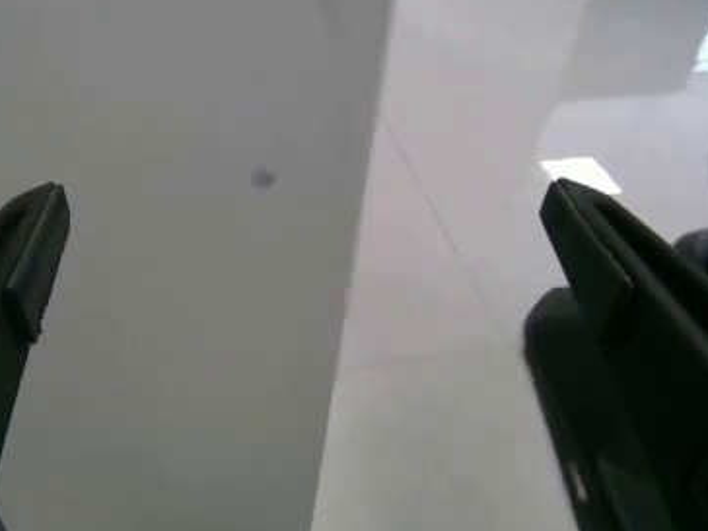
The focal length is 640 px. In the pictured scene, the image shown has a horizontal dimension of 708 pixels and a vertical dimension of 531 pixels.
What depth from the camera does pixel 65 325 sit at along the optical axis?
0.46 meters

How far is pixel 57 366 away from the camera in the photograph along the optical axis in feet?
1.60

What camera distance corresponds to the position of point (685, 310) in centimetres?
10.0

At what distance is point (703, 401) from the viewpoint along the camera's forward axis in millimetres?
90

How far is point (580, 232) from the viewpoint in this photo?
118mm

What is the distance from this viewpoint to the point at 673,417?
0.10 metres

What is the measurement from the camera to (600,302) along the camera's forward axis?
0.370ft
